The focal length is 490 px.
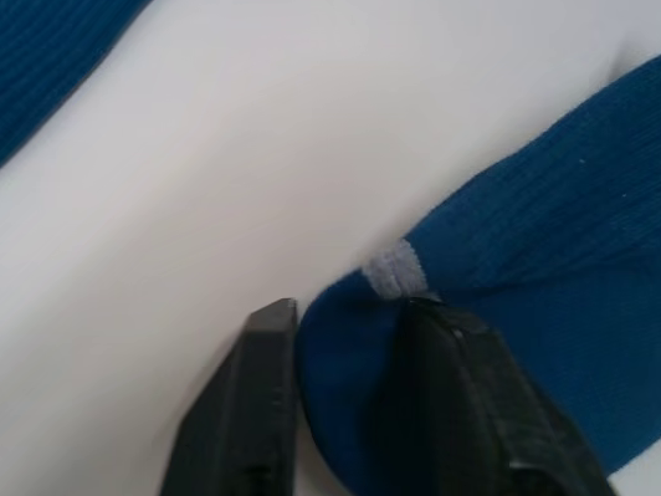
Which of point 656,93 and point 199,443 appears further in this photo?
point 656,93

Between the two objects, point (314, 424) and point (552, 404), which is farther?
point (314, 424)

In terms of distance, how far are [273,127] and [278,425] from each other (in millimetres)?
80

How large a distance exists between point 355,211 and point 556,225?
0.04 m

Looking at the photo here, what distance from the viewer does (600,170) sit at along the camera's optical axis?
107 millimetres

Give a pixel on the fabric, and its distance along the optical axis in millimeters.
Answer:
[560, 293], 100 millimeters

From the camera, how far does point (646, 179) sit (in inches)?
4.22

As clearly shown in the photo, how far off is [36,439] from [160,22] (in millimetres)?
108

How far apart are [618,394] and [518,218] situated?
0.128 feet

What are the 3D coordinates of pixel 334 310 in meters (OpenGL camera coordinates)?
(0.001, -0.012, -0.095)

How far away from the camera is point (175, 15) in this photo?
0.14 meters

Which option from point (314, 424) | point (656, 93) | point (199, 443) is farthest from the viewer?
point (656, 93)

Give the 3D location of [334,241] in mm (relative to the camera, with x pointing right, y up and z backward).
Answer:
(1, 1, -105)

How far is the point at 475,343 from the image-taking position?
0.241 ft

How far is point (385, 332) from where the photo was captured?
0.09m

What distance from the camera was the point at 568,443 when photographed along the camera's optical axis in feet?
0.20

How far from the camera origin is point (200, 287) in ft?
0.32

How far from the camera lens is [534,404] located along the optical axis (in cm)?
6.4
